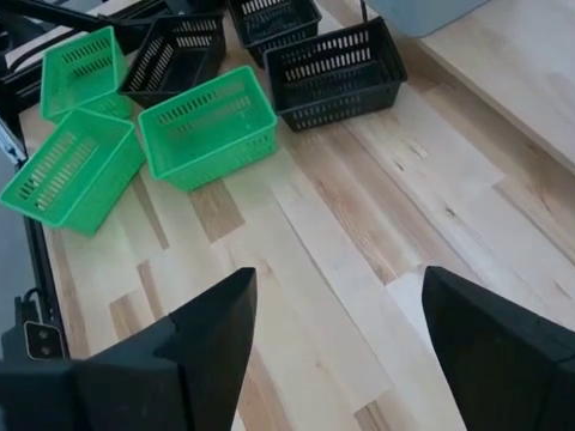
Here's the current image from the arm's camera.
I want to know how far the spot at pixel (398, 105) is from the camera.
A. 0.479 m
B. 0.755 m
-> A
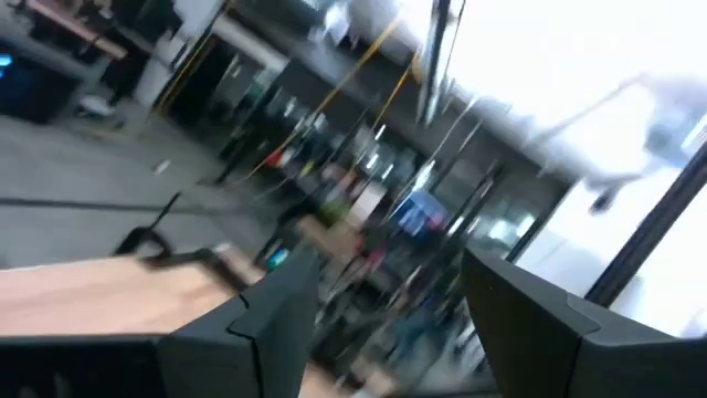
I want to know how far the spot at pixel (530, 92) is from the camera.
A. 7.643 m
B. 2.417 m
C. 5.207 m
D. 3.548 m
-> D
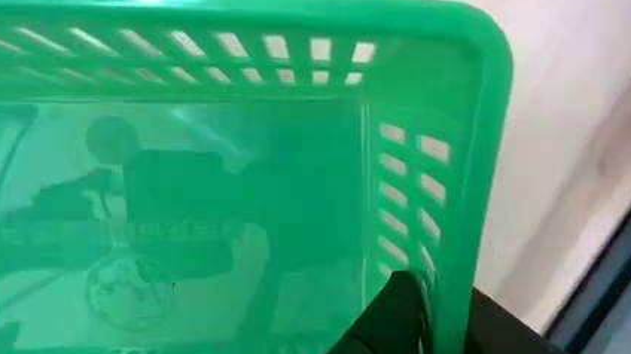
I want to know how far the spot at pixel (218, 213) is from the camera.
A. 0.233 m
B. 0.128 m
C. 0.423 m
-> B
